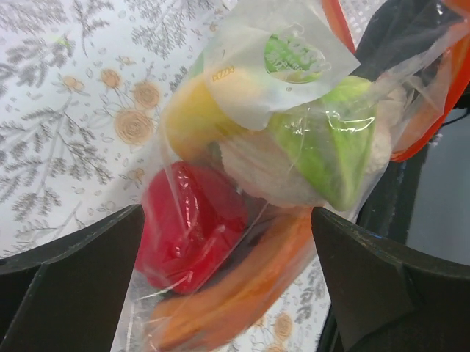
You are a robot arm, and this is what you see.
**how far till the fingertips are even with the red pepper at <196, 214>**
approx. 1.4 cm

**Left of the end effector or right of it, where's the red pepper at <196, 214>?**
left

